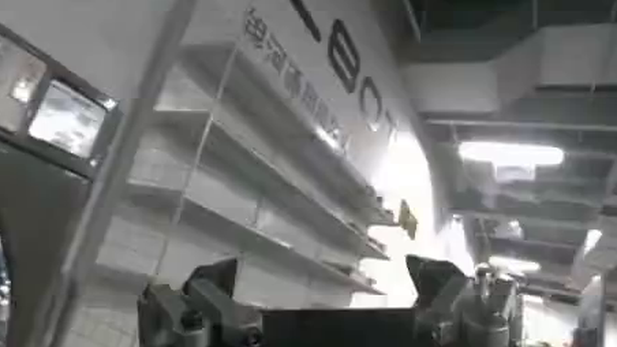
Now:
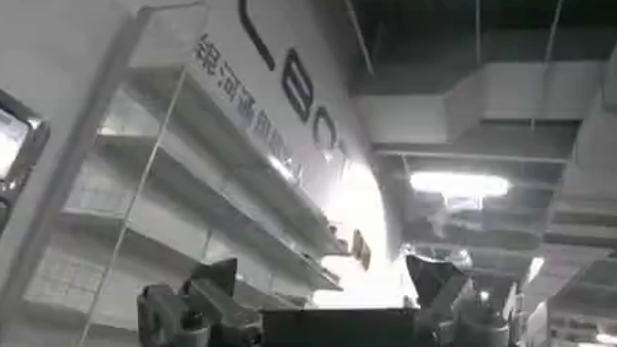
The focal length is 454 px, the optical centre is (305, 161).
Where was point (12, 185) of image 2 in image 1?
[93, 163]
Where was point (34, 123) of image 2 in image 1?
[109, 106]
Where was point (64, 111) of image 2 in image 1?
[125, 89]
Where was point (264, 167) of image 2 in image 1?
[311, 138]
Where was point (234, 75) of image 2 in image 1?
[281, 48]
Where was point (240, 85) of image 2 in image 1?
[287, 58]
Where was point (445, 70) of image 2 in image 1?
[498, 35]
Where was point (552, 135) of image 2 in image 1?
[614, 102]
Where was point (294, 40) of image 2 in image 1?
[339, 10]
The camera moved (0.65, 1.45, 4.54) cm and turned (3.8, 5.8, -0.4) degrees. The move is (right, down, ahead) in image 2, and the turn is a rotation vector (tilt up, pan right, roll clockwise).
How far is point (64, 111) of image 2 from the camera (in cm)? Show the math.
Match in image 1: (125, 89)
Lens distortion: small
Corrected for the turn = (125, 89) rotated by (-3.8, -5.8, 0.4) degrees = (72, 116)
Parallax in x = 72 - 64 = 8 px, too small to triangulate
Depth by eye: about 192.7 cm
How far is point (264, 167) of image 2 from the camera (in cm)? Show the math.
Match in image 1: (311, 138)
Lens distortion: small
Corrected for the turn = (311, 138) rotated by (-3.8, -5.8, 0.4) degrees = (265, 168)
Parallax in x = 265 - 264 = 1 px, too small to triangulate
Depth by eye: about 306.4 cm
